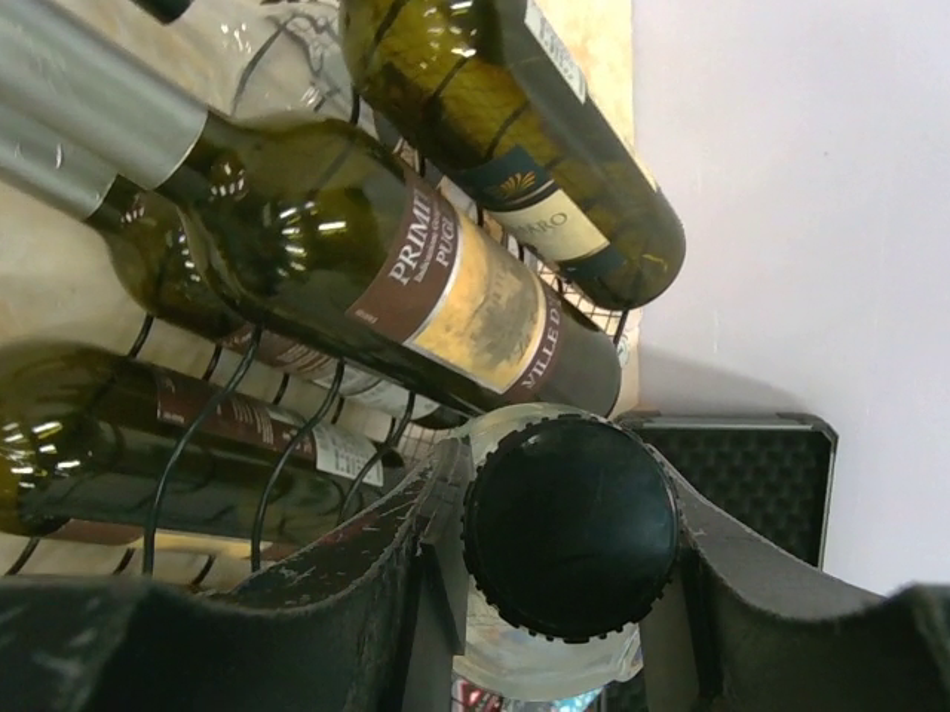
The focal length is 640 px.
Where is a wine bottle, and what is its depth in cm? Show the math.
Position in the image: (340, 255)
Edges: (209, 284), (345, 122)
Apparent span = sqrt((345 - 209)**2 + (284 - 122)**2) = 212 px
True span ~ 6.5 cm
Depth = focal length * true span / apparent span = 640 * 6.5 / 212 = 19.6 cm
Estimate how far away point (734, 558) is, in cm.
7.8
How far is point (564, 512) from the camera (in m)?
0.086
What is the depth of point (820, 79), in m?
0.534
